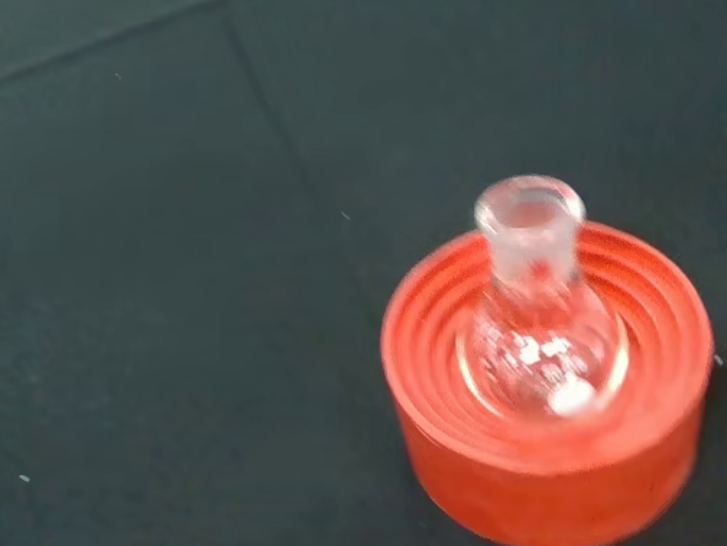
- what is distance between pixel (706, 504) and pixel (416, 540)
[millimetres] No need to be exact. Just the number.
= 85
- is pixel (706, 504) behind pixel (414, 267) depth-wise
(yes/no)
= no
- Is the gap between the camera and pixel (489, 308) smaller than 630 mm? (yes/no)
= yes
